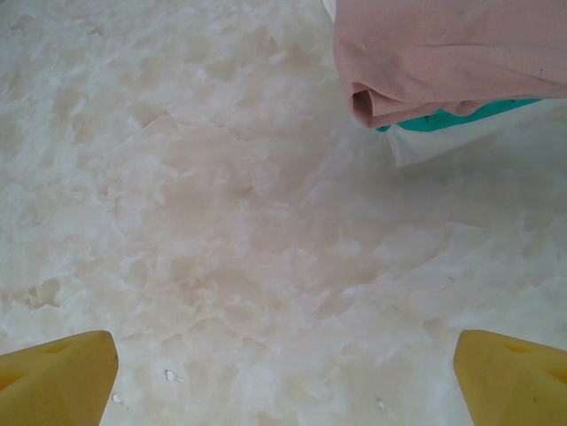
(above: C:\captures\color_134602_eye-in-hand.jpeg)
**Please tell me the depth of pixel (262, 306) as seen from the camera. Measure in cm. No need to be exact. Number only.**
26

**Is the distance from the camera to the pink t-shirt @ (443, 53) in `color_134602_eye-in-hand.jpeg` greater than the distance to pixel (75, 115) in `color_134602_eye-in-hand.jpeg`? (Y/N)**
N

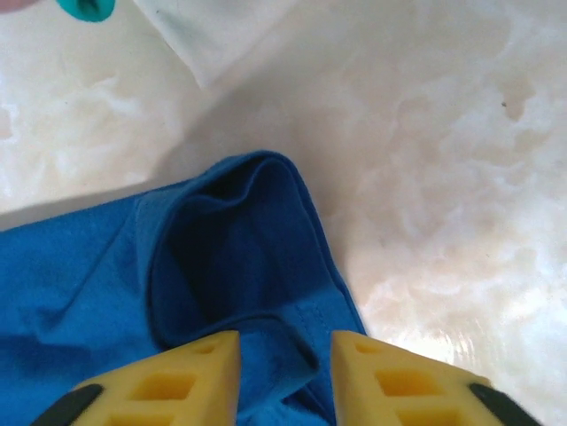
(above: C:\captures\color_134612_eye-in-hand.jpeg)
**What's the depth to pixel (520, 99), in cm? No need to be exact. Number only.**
11

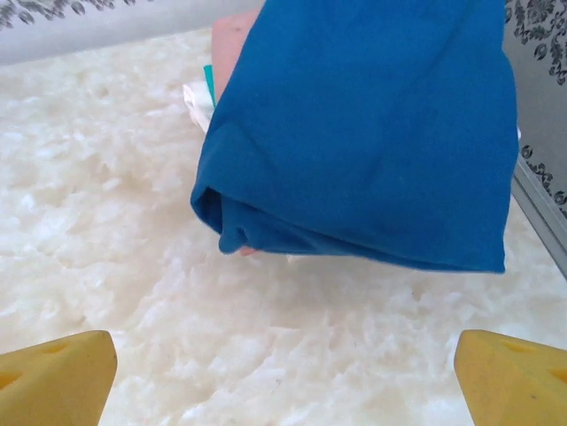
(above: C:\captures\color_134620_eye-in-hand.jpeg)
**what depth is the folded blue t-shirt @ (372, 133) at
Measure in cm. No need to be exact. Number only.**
23

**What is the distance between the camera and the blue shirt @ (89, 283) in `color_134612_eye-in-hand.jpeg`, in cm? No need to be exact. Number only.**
12

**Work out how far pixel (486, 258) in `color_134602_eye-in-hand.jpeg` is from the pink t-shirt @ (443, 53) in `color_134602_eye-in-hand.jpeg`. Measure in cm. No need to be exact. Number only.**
13

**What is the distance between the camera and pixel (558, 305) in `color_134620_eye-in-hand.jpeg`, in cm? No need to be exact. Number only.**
26

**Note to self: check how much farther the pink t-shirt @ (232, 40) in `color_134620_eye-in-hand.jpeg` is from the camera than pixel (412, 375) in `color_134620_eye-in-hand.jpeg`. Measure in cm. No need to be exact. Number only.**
6

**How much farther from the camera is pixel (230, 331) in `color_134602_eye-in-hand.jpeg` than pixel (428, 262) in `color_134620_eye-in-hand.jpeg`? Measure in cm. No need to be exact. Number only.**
5

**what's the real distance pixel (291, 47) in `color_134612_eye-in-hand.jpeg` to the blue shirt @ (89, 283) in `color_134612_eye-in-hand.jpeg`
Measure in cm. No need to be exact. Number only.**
10

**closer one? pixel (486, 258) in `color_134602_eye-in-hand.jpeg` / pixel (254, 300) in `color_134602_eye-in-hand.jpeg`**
pixel (486, 258) in `color_134602_eye-in-hand.jpeg`

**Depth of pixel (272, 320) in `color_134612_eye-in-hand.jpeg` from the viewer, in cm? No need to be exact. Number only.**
11

